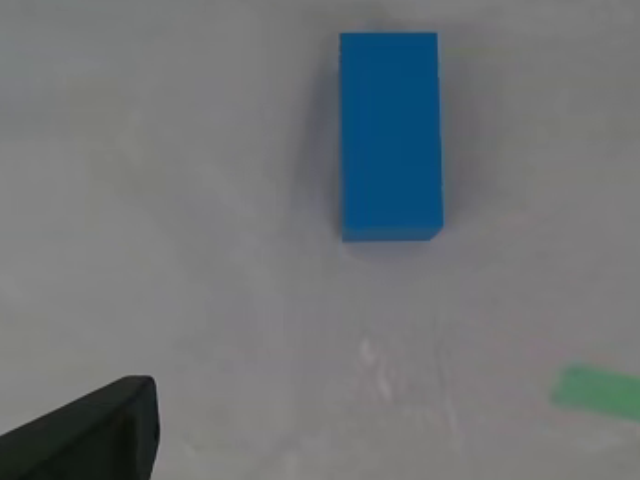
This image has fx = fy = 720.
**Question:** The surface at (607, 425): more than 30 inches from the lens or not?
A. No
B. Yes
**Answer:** A

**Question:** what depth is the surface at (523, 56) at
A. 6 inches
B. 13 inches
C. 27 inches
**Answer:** B

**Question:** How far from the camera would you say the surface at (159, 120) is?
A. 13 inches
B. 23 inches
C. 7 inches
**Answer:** A

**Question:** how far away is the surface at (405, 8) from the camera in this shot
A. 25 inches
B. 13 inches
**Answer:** B

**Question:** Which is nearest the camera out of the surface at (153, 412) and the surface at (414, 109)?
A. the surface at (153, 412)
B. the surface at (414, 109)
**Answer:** A

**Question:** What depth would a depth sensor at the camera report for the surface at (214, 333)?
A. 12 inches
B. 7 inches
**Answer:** A

